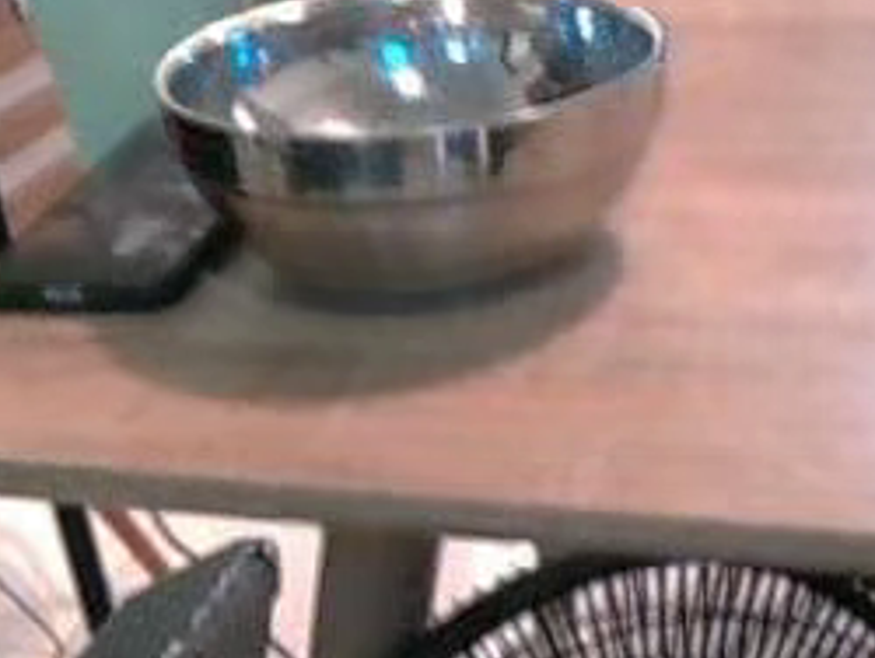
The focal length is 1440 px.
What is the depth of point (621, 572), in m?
0.578
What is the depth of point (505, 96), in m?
0.505
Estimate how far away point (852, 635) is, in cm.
60.4
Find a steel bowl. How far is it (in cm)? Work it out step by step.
Pixel: (358, 162)
Endpoints: (173, 141), (645, 141)
Span in pixels = 645 - 173 = 472 px
Physical span ≈ 14.5 cm
Distance from the camera = focal length × physical span / span in pixels = 1440 × 14.5 / 472 = 44.2 cm
